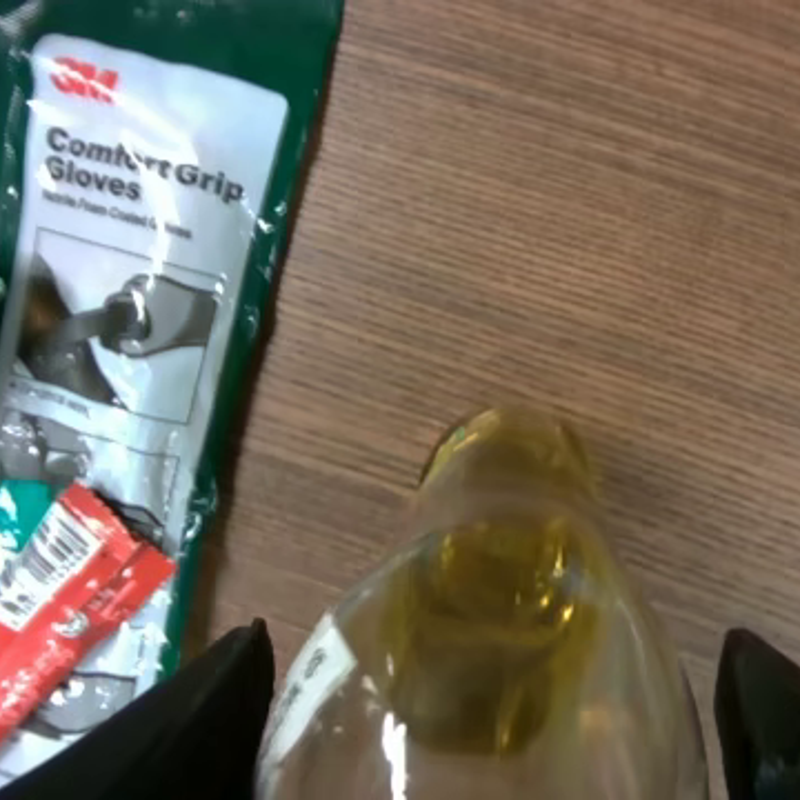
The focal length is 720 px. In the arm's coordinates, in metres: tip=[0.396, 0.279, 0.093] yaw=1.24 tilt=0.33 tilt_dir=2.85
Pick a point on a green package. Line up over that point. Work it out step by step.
Green package: pixel (136, 110)
Spot straight below the gripper: (499, 491)
Error right in the picture ≈ -0.089 m
Error up in the picture ≈ 0.097 m
Picture right, in the arm's axes = (cos(yaw), sin(yaw)) = (cos(1.24), sin(1.24)) = (0.325, 0.946)
Picture up, in the arm's axes = (-sin(yaw), cos(yaw)) = (-0.946, 0.325)
Move = error right * picture right + error up * picture up = -0.089 * (0.325, 0.946) + 0.097 * (-0.946, 0.325) = (-0.121, -0.053) m
Goal = tip + move = (0.396, 0.279) + (-0.121, -0.053) = (0.275, 0.226) m
Length of the move = sqrt((-0.121)^2 + (-0.053)^2) = 0.132 m
Lined up before the move (within 0.02 m)? 0.132 >= 0.02, so no
